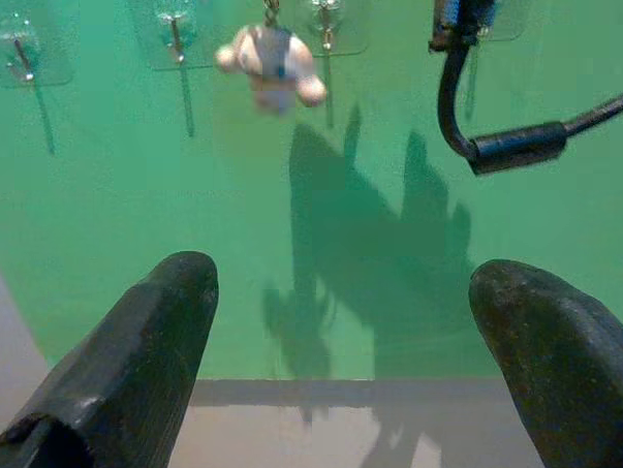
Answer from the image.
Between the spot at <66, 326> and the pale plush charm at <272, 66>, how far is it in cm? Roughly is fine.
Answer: 34 centimeters
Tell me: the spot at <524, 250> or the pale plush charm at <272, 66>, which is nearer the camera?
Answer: the pale plush charm at <272, 66>
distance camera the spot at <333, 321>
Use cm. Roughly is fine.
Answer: 37 centimeters
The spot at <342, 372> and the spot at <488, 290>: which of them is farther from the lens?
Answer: the spot at <342, 372>
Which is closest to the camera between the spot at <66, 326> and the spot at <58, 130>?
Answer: the spot at <58, 130>
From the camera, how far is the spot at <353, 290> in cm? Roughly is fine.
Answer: 35 centimeters
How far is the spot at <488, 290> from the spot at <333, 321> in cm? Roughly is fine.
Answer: 29 centimeters
